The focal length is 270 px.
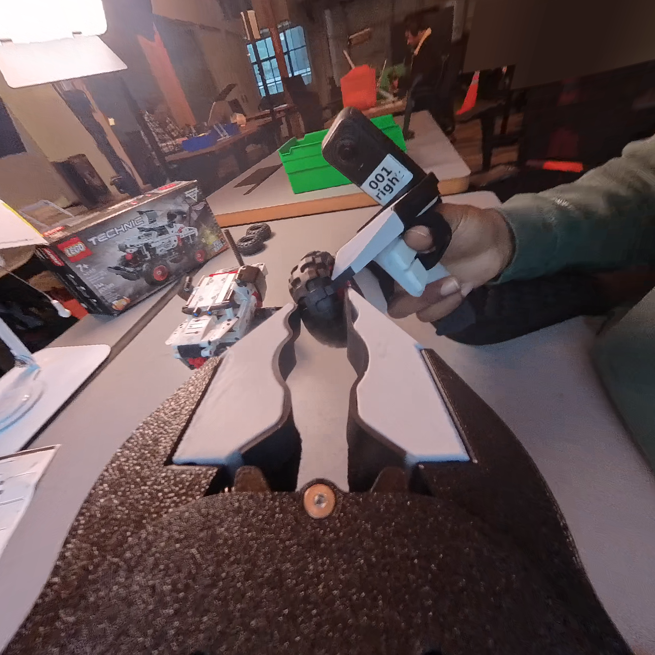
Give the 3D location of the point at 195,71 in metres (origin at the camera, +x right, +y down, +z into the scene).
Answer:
(-1.749, -3.404, 3.654)

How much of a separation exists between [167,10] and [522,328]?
5384 millimetres

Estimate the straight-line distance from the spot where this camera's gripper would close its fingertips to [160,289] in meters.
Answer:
0.510

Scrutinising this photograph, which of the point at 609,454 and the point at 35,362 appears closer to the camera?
the point at 609,454

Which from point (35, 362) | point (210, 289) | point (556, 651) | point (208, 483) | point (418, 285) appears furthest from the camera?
point (35, 362)

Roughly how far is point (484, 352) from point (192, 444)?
0.915 ft

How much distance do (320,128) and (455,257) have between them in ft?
11.266

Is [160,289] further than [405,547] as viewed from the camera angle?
Yes

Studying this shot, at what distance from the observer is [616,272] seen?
0.290 m

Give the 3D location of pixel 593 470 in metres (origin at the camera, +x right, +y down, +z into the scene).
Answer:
(0.178, 0.096, 0.184)

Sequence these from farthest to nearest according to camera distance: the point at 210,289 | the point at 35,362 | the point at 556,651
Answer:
the point at 35,362
the point at 210,289
the point at 556,651

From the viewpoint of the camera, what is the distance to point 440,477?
0.060 metres

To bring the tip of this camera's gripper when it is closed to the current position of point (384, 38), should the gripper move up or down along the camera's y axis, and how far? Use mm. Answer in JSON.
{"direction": "up", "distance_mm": 4643}

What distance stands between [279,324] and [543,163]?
5.265ft

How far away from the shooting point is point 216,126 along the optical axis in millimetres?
2972

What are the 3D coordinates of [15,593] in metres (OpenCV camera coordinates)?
(-0.231, 0.197, 0.203)

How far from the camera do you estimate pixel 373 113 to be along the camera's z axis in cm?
240.4

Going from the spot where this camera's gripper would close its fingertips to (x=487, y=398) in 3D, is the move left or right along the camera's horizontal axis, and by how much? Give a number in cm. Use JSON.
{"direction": "right", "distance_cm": 13.8}

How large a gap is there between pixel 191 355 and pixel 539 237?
1.112 ft

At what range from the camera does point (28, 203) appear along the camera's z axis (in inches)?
55.79

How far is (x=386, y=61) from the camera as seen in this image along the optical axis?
368.7cm

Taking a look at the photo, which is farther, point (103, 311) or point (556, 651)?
point (103, 311)

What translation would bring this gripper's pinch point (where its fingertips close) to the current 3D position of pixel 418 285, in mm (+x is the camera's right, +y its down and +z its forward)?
(59, -13, 26)

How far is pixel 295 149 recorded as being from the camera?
639 mm

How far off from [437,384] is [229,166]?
13.265 ft

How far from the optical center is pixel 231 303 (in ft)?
0.951

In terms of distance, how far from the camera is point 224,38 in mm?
4026
